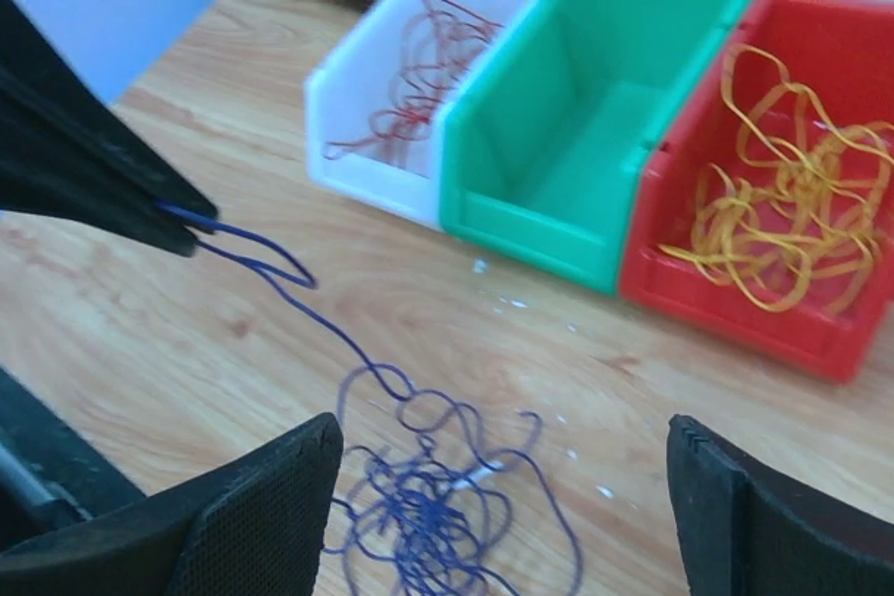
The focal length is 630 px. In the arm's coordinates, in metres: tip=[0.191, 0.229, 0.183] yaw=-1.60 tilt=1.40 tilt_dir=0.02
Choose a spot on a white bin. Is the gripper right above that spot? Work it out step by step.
White bin: at (347, 88)
Where the gripper would land: (612, 572)
Error right in the picture ≈ -0.149 m
Error up in the picture ≈ 0.301 m
Picture right, in the arm's axes = (cos(yaw), sin(yaw)) = (cos(-1.60), sin(-1.60)) = (-0.029, -1.000)
Picture up, in the arm's axes = (-sin(yaw), cos(yaw)) = (1.000, -0.029)
Move = error right × picture right + error up × picture up = -0.149 × (-0.029, -1.000) + 0.301 × (1.000, -0.029) = (0.305, 0.140) m
Goal = tip + move = (0.191, 0.229) + (0.305, 0.140) = (0.496, 0.369) m
Distance to move = √(0.305² + 0.140²) = 0.336 m
Lined up (within 0.02 m)? 0.336 ≥ 0.02, so no
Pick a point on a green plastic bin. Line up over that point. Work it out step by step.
Green plastic bin: at (560, 118)
Where the gripper would land: (612, 572)
Error right in the picture ≈ -0.016 m
Error up in the picture ≈ 0.293 m
Picture right, in the arm's axes = (cos(yaw), sin(yaw)) = (cos(-1.60), sin(-1.60)) = (-0.029, -1.000)
Picture up, in the arm's axes = (-sin(yaw), cos(yaw)) = (1.000, -0.029)
Move = error right × picture right + error up × picture up = -0.016 × (-0.029, -1.000) + 0.293 × (1.000, -0.029) = (0.293, 0.008) m
Goal = tip + move = (0.191, 0.229) + (0.293, 0.008) = (0.484, 0.237) m
Distance to move = √(0.293² + 0.008²) = 0.293 m
Already lined up (within 0.02 m)? 0.293 ≥ 0.02, so no
